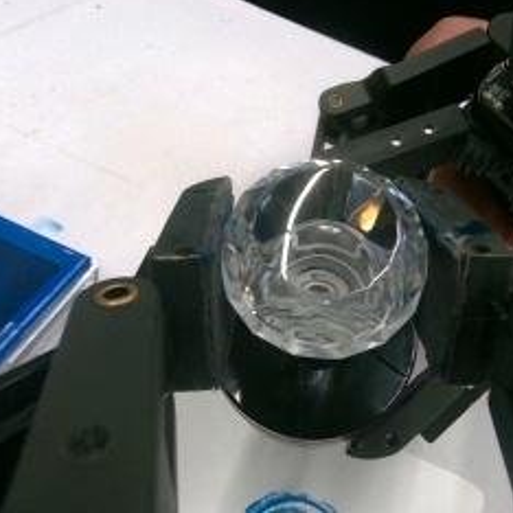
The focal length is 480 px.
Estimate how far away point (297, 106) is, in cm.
34.5
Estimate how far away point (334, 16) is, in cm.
55.0
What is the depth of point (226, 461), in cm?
16.8
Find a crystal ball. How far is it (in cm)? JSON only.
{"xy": [323, 242], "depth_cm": 9.3}
